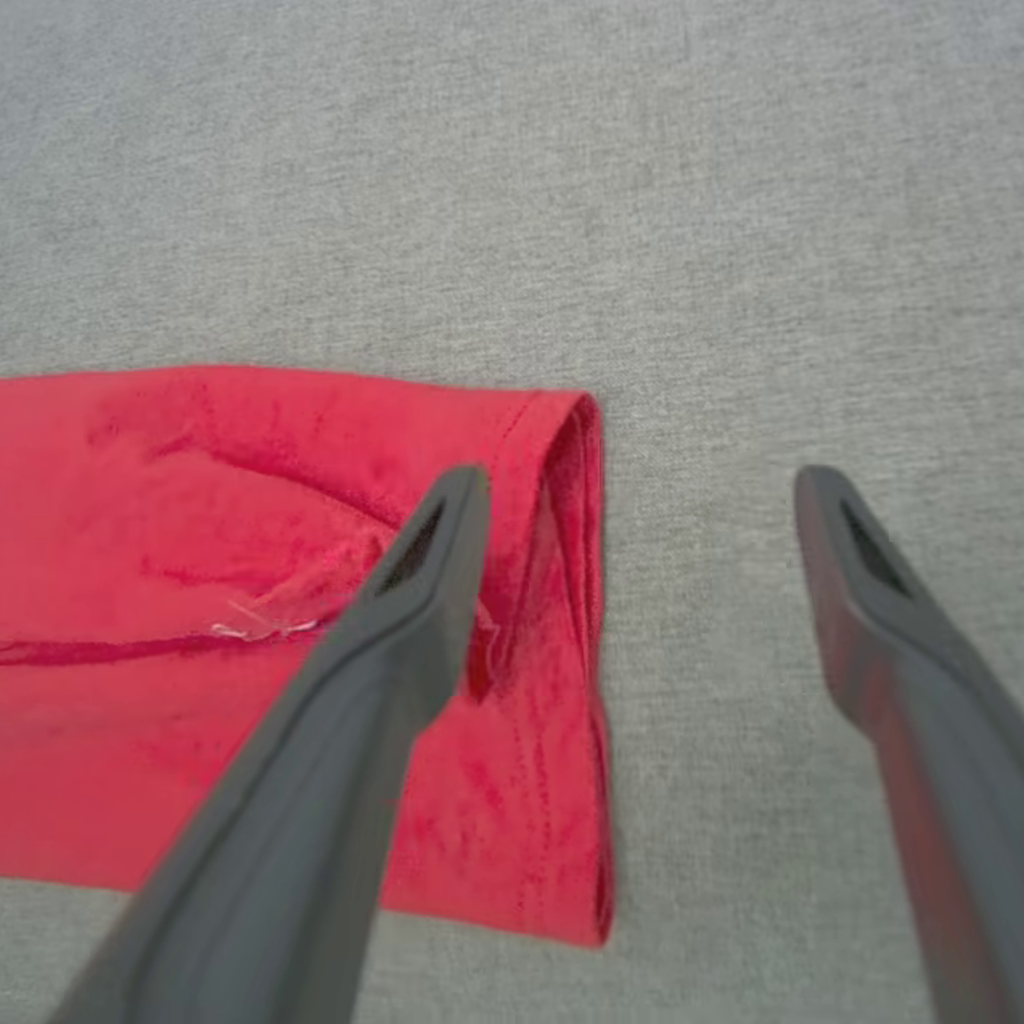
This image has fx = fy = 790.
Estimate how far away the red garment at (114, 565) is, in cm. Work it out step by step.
True size: about 13.9 cm
Endpoints: (90, 885), (129, 374)
Apparent size = sqrt((129 - 90)^2 + (885 - 374)^2) = 512 px
Depth = focal length * true size / apparent size = 790 * 13.9 / 512 = 21.4 cm
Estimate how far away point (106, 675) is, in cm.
20.1
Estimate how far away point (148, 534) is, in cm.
20.8
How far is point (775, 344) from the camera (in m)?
0.194
